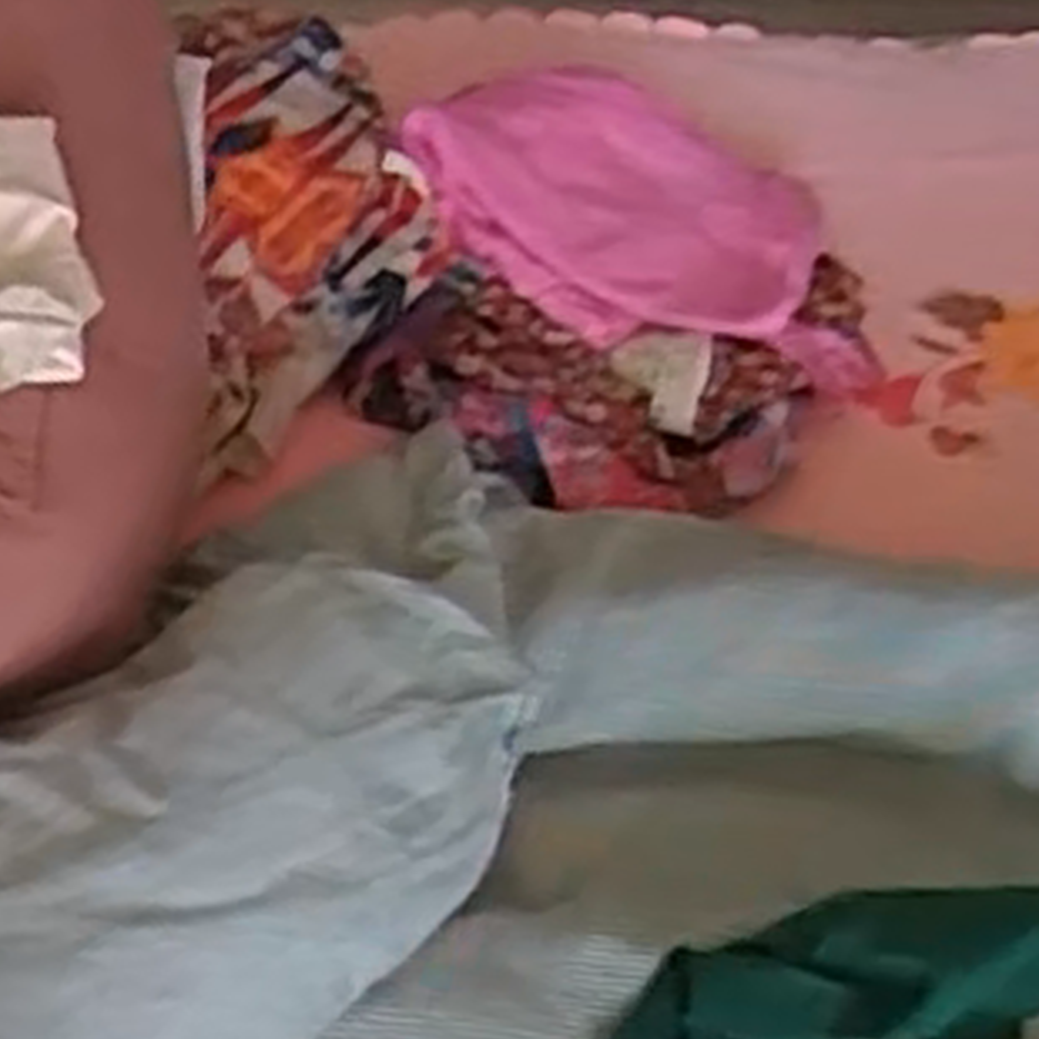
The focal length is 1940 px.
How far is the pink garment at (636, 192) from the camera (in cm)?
105.9
